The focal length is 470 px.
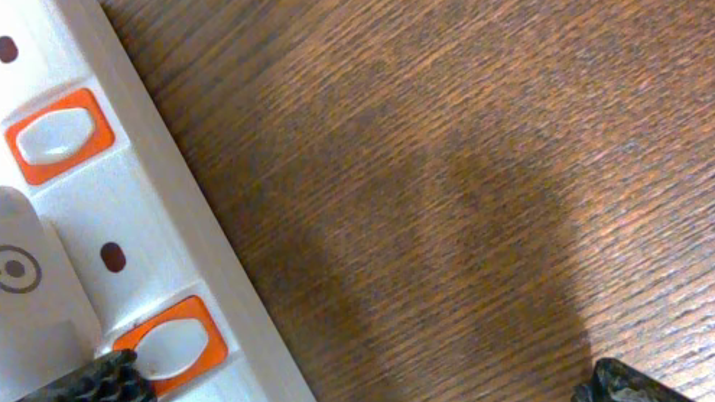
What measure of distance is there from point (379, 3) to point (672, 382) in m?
0.105

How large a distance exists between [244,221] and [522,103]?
2.89 inches

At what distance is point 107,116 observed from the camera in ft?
0.355

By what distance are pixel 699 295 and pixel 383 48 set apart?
87 mm

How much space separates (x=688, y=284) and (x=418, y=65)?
0.074 metres

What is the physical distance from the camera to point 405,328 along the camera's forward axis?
112 millimetres

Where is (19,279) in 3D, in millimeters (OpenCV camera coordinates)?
(-59, 14, 83)

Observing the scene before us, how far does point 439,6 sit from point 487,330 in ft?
0.246

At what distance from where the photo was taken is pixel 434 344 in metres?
0.110

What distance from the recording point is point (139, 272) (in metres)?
0.102

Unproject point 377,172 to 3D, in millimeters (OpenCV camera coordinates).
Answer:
(5, -7, 113)

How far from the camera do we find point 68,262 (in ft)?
0.327

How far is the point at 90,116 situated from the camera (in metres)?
0.108

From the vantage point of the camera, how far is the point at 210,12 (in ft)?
0.408

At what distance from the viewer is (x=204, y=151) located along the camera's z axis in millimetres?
125

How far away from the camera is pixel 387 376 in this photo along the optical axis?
113 mm

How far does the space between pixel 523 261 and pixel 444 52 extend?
0.051m

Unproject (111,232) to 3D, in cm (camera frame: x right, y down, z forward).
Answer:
(-5.4, 0.7, 10.3)

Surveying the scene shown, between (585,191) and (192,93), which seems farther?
(192,93)

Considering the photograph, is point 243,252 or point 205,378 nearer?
point 205,378

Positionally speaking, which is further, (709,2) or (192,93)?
(192,93)
